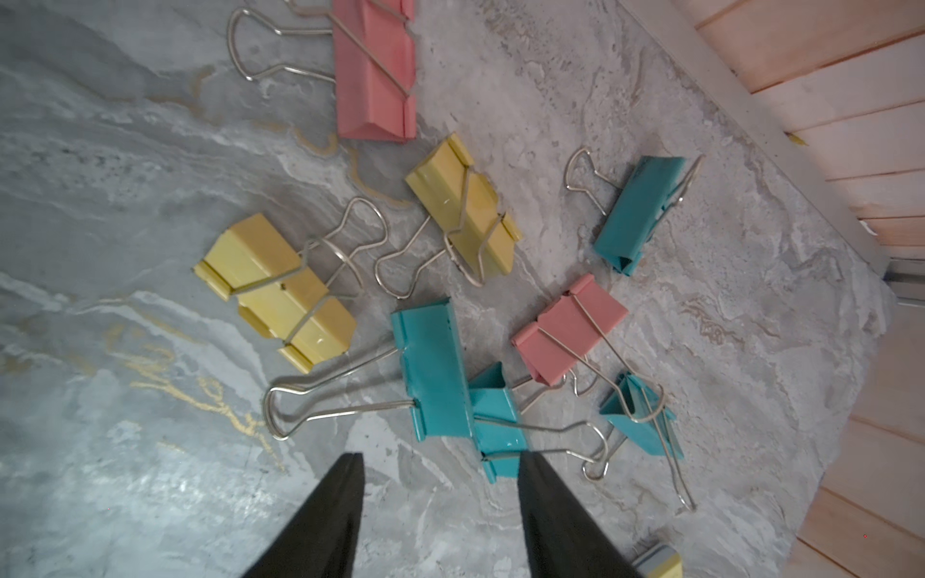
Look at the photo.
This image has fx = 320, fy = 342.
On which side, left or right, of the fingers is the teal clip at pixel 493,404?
right
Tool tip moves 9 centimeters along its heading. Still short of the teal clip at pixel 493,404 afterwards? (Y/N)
N
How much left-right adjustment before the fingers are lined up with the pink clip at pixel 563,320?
5.6 centimeters to the right
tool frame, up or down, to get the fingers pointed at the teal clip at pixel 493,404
down
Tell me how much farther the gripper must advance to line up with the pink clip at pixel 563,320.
7.0 centimeters
